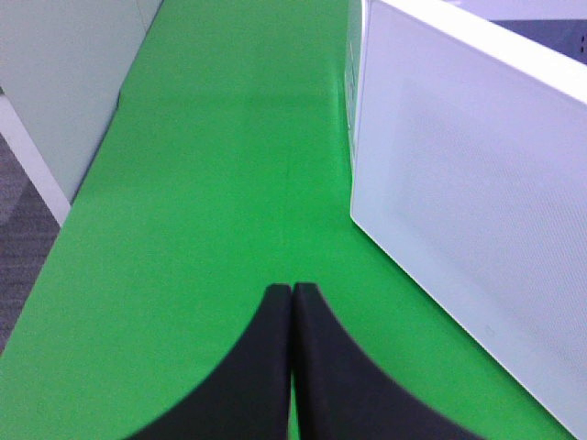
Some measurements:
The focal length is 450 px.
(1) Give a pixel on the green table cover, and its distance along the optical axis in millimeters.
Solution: (211, 184), 575 millimeters
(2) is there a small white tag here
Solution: nope
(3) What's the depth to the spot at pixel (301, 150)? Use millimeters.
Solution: I'd estimate 606 millimeters.
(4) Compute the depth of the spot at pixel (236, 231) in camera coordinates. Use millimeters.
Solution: 518 millimeters, roughly.
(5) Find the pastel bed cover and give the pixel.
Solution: I can't tell, because I don't see any pastel bed cover.
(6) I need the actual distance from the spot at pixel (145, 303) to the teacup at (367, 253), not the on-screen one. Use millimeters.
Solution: I can't see the teacup here.
